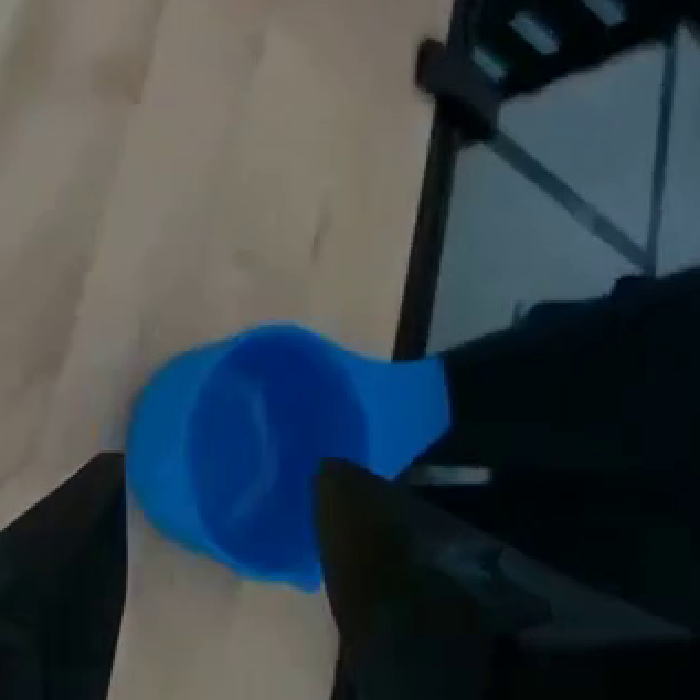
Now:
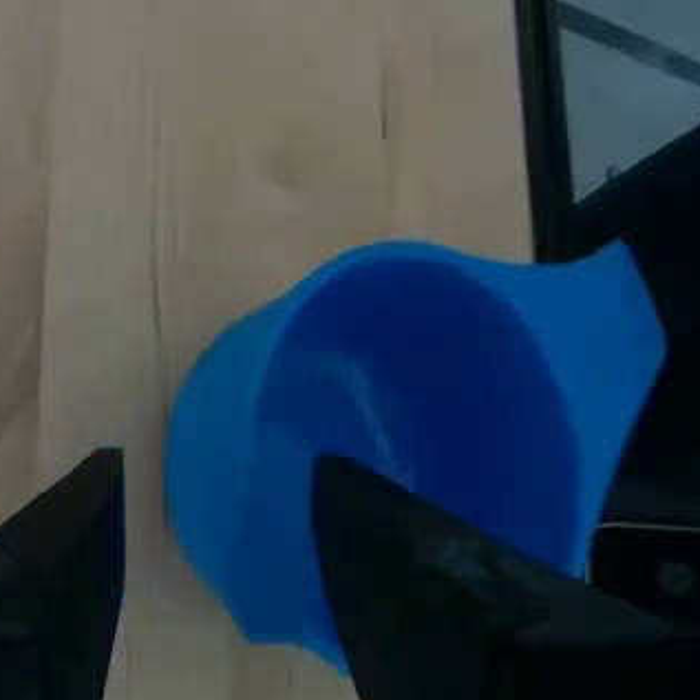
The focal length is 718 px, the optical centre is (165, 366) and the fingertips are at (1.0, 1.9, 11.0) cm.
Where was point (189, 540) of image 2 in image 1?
[148, 505]
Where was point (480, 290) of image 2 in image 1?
[337, 369]
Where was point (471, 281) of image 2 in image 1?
[333, 363]
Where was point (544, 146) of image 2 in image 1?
[419, 282]
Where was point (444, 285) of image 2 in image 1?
[314, 361]
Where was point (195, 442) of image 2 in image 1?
[149, 424]
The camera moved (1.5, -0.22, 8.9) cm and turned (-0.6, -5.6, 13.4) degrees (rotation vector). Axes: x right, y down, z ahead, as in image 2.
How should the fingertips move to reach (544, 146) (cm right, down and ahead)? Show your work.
Match in image 1: (419, 282)
Lens distortion: small
With the camera's turn undone = (419, 282) rotated by (0.6, 5.6, -13.4) degrees = (472, 204)
Shift in x = 472 - 544 = -72 px
Pixels from centre = 472 - 165 = 307 px
Depth = (focal length * move right - pixels from centre * move ahead) / shift = (718 * 1.5 - 307 * 8.9) / (-72) = (1077 - 2732.3) / (-72) = -1655.3 / (-72) = 23.0 cm
Right of the camera = (x - centre x) * depth / focal length = (544 - 165) * 23.0 / 718 = 12.1 cm
Down from the camera = (y - centre y) * depth / focal length = (146 - 366) * 23.0 / 718 = -7.0 cm
From the fingertips = (right, down, depth) - fingertips = (12.1, -7.0, 23.0) - (1.0, 1.9, 11.0) = (11.1, -8.9, 12.0) cm
Between the fingers? no
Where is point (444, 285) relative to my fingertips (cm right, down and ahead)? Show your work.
Match in image 1: (314, 361)
Lens distortion: small
With the camera's turn undone = (314, 361) rotated by (0.6, 5.6, -13.4) degrees = (382, 310)
Shift in x = 382 - 444 = -62 px
Pixels from centre = 382 - 165 = 217 px
Depth = (focal length * move right - pixels from centre * move ahead) / shift = (718 * 1.5 - 217 * 8.9) / (-62) = (1077 - 1931.3) / (-62) = -854.3 / (-62) = 13.8 cm
Right of the camera = (x - centre x) * depth / focal length = (444 - 165) * 13.8 / 718 = 5.4 cm
Down from the camera = (y - centre y) * depth / focal length = (285 - 366) * 13.8 / 718 = -1.6 cm
From the fingertips = (right, down, depth) - fingertips = (5.4, -1.6, 13.8) - (1.0, 1.9, 11.0) = (4.4, -3.5, 2.8) cm
Between the fingers? no
